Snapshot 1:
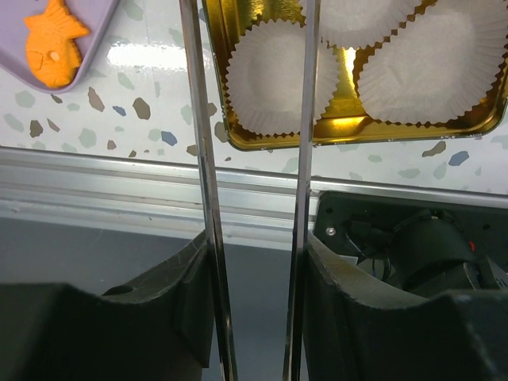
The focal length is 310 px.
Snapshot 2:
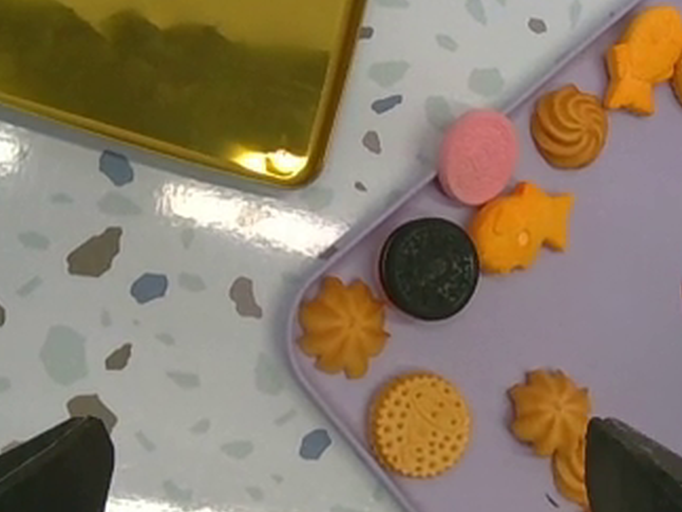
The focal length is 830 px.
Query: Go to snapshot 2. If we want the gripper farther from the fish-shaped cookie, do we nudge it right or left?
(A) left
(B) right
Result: (A)
